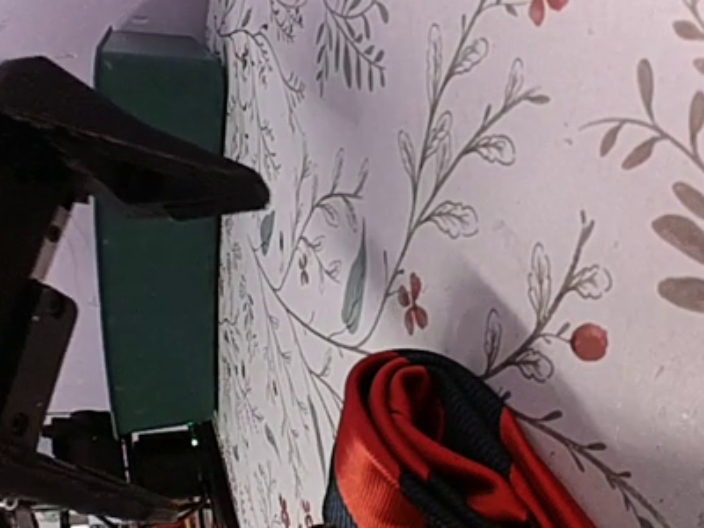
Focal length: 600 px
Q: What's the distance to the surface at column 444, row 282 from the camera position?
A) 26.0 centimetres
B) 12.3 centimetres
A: B
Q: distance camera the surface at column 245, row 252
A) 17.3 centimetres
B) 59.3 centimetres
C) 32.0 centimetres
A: C
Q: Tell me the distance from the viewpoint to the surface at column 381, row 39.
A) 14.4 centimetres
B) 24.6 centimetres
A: A
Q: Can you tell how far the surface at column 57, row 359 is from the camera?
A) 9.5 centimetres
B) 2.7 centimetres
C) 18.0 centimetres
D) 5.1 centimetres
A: C
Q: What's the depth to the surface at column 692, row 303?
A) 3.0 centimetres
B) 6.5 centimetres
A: B
